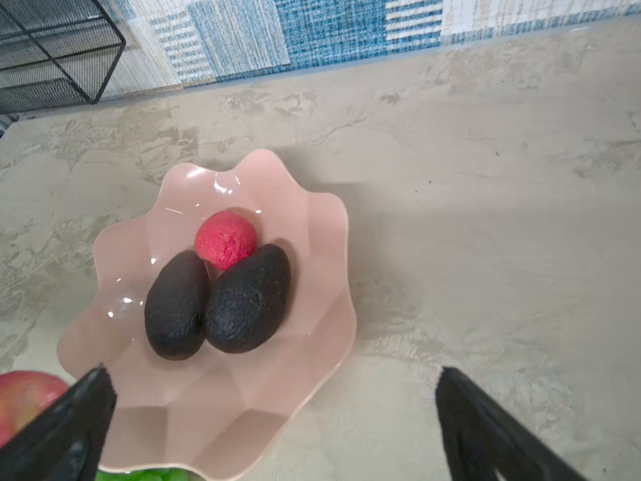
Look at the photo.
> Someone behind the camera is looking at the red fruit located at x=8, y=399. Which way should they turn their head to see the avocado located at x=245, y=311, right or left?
Right.
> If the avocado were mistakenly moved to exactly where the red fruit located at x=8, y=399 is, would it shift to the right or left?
Left.
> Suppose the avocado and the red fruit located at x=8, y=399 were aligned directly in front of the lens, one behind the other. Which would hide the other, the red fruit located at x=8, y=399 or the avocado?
The red fruit.
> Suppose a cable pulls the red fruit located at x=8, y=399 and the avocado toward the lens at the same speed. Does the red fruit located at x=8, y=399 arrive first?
Yes.
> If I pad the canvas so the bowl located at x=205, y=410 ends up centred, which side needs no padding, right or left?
Right.
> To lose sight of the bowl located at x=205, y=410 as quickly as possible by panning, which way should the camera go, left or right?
Right.
